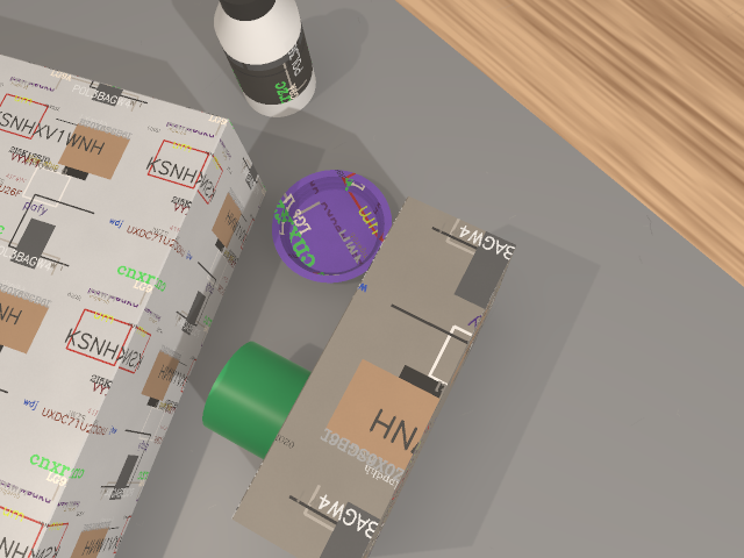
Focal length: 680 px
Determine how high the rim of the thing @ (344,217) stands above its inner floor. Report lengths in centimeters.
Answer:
0.9
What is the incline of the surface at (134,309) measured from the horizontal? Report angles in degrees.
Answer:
1
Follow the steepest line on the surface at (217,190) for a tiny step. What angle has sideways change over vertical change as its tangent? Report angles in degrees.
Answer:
0
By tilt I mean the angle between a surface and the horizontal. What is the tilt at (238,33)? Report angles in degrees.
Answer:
61
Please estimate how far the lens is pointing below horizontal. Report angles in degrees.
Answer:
73
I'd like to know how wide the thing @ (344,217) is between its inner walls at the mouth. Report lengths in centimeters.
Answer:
6.1
